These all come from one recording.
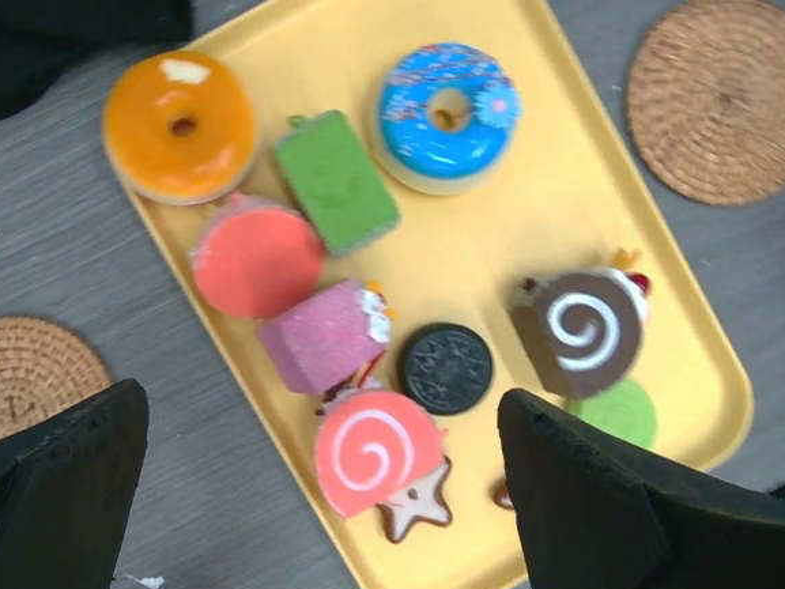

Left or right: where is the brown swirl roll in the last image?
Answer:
right
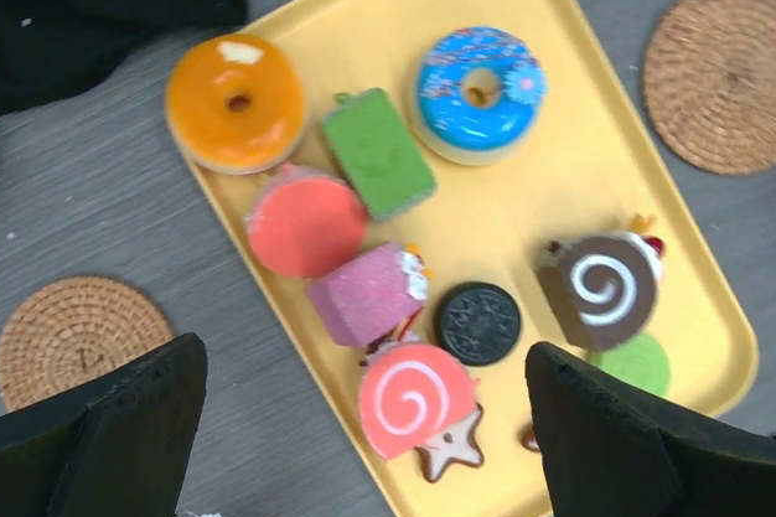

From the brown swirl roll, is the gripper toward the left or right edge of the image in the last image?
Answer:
left
